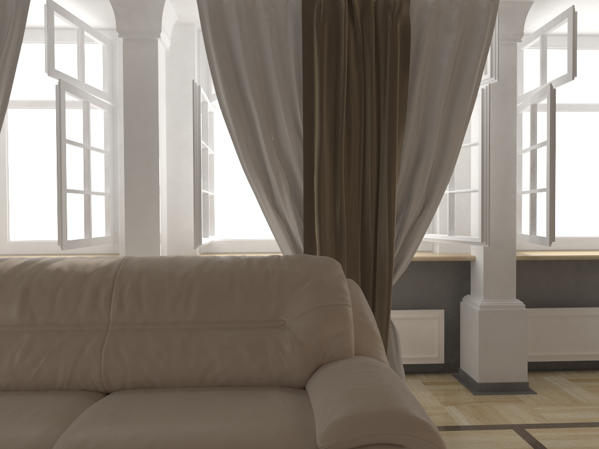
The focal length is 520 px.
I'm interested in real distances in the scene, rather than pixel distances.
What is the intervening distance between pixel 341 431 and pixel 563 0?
112 inches

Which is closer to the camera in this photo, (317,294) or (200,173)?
(317,294)

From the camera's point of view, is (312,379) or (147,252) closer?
(312,379)

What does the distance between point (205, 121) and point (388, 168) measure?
1.20m

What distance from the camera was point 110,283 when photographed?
1944 millimetres

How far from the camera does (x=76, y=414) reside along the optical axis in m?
1.58

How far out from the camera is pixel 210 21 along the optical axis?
8.63ft

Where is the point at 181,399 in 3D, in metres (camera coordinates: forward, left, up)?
(1.66, 0.38, -0.56)

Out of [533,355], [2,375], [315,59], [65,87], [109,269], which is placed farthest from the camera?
[533,355]

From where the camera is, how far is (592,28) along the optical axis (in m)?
3.48

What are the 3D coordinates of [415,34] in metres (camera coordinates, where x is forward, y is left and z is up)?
(2.71, -0.60, 0.99)

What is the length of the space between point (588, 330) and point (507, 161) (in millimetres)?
1301

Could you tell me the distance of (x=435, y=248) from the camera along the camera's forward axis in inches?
139

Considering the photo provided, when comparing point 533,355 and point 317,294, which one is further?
point 533,355

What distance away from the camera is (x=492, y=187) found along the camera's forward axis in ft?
10.2

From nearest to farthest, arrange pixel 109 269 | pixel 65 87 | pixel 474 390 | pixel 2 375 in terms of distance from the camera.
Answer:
pixel 2 375, pixel 109 269, pixel 65 87, pixel 474 390

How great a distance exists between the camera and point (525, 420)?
2673 mm

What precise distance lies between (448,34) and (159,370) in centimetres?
216

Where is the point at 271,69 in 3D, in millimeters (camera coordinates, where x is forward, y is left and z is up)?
(2661, 143, 794)

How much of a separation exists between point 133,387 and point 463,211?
244cm

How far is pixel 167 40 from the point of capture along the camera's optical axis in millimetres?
3113

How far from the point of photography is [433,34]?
2.72 m

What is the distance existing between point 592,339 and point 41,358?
10.8 ft
